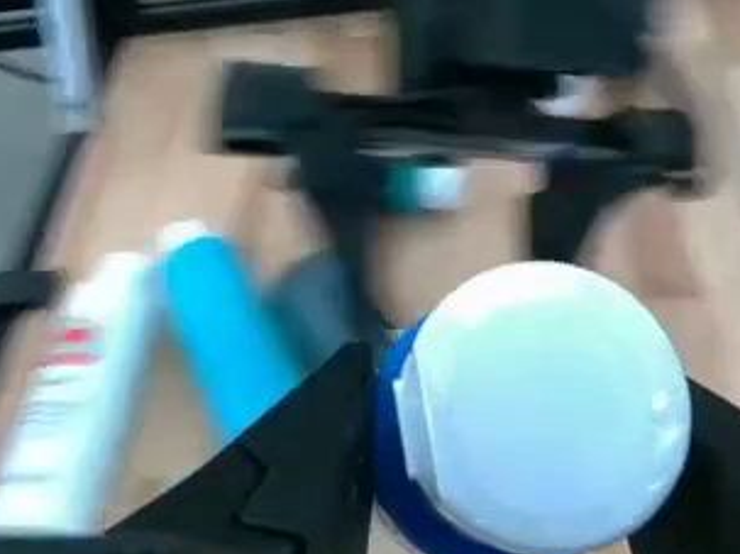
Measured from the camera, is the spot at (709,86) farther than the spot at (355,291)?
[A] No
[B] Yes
[B]

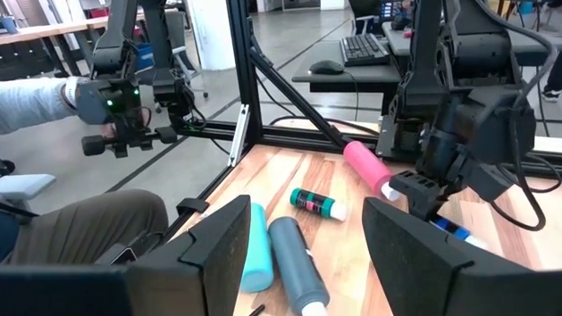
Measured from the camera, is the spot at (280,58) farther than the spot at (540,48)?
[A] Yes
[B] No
[A]

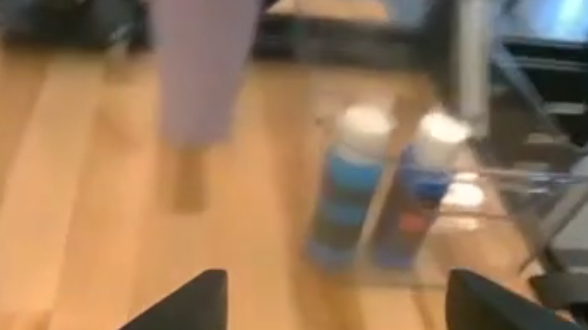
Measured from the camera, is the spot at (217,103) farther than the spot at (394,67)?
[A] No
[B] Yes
[A]

